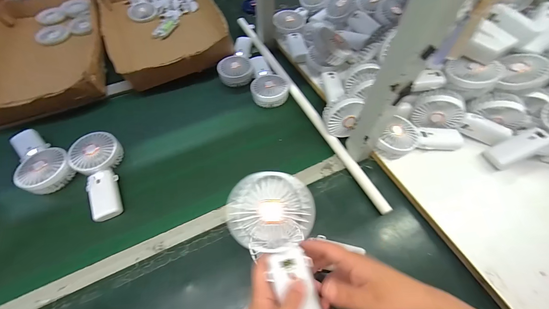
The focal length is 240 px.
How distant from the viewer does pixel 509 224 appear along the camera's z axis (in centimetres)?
43.2

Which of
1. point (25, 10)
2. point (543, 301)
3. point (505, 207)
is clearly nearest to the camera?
point (543, 301)

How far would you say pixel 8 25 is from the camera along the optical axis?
0.729 metres

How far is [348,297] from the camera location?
0.244 m

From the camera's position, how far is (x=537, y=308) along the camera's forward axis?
0.347 metres

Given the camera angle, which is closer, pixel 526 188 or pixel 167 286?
pixel 167 286

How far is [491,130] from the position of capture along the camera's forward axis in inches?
18.34

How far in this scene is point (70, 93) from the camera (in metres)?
0.549

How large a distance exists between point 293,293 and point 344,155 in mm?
294

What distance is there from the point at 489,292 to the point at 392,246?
141mm

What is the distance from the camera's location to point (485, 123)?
0.464 m

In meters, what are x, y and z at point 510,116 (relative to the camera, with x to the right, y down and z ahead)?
(0.444, -0.071, 0.448)

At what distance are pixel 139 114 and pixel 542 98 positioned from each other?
0.840 meters

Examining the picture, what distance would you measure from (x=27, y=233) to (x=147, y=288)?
0.263m

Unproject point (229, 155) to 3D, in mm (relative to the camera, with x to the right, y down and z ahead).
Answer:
(-103, 3, 542)

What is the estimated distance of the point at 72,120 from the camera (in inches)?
22.16

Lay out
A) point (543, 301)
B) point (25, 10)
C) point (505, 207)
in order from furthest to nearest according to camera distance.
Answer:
point (25, 10), point (505, 207), point (543, 301)

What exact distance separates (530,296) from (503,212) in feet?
0.465

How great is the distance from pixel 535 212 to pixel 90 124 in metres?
0.922

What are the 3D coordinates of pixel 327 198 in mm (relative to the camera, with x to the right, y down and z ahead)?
(101, 83, 457)

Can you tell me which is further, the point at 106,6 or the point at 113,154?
the point at 106,6

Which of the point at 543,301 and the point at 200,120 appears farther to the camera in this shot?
the point at 200,120

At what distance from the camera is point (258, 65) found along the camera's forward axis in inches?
25.31
